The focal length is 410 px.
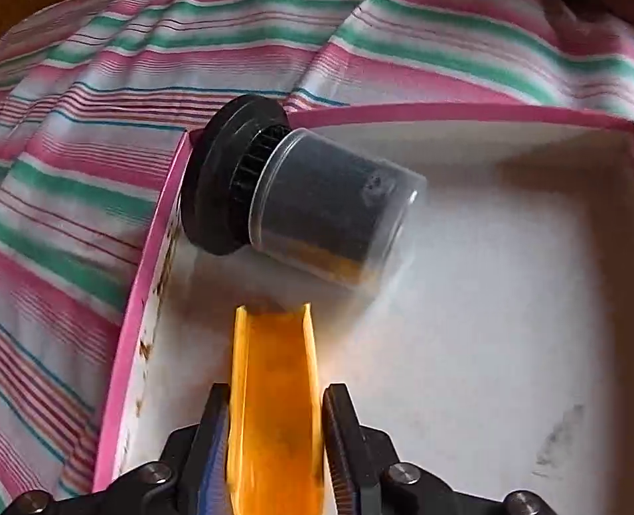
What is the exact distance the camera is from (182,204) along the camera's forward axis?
0.118 meters

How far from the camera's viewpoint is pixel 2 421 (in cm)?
15.3

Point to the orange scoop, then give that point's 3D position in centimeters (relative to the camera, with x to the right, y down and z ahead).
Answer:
(275, 414), at (-1.0, 4.1, 10.2)

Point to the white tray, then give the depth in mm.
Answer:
[520, 355], 119 mm

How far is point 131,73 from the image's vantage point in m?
0.252

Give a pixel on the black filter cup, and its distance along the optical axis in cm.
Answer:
(307, 212), 11.4 cm

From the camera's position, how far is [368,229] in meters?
0.111

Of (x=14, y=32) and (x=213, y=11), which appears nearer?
(x=213, y=11)

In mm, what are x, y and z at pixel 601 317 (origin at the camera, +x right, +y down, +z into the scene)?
(101, 19, 116)

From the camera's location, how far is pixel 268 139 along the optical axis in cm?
11.9

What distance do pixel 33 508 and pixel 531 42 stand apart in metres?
0.283

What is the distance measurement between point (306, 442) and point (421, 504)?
0.040m

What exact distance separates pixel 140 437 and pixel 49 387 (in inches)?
2.67

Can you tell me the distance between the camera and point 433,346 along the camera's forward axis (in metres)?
0.127

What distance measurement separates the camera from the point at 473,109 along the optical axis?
13.6cm

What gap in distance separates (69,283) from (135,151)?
0.084m

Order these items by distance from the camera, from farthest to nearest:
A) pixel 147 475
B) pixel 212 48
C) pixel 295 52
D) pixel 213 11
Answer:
pixel 213 11 → pixel 212 48 → pixel 295 52 → pixel 147 475

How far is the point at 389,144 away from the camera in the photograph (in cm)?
14.9

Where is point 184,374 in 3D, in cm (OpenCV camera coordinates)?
(-4.9, 4.3, 14.0)

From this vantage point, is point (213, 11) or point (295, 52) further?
point (213, 11)
